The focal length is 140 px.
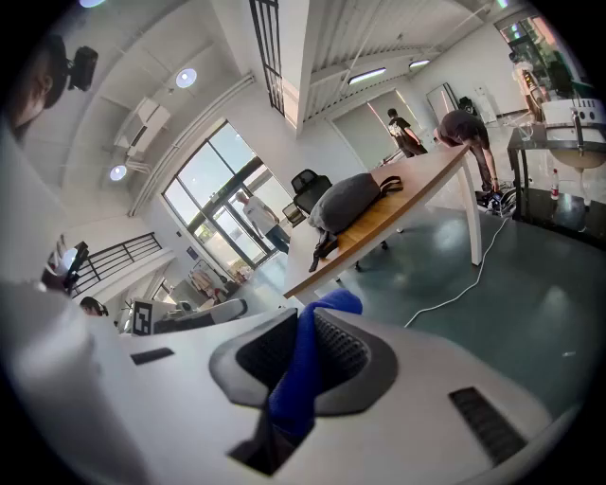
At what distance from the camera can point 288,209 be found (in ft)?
14.13

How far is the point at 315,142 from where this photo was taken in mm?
3703

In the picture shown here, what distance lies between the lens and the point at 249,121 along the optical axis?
3465 millimetres

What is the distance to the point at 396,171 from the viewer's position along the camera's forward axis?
726 mm

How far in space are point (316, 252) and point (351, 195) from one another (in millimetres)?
267

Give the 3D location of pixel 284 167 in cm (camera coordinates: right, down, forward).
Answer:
(-56.2, -207.0, 390.3)

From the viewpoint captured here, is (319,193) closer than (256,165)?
Yes

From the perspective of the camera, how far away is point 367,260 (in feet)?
5.52

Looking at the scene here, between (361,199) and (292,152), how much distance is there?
4020 millimetres

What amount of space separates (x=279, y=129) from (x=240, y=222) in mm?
3145

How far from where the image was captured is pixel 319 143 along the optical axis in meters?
3.71

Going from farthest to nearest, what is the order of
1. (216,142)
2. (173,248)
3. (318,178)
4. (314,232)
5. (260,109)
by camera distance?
(173,248) > (216,142) > (260,109) > (318,178) > (314,232)

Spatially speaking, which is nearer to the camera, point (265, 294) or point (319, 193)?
point (319, 193)

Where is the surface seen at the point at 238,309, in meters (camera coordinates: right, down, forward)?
(-0.093, 0.101, 0.181)

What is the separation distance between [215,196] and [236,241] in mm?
1662

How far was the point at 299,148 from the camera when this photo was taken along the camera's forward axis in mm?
3743

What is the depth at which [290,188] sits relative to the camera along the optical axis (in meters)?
4.08
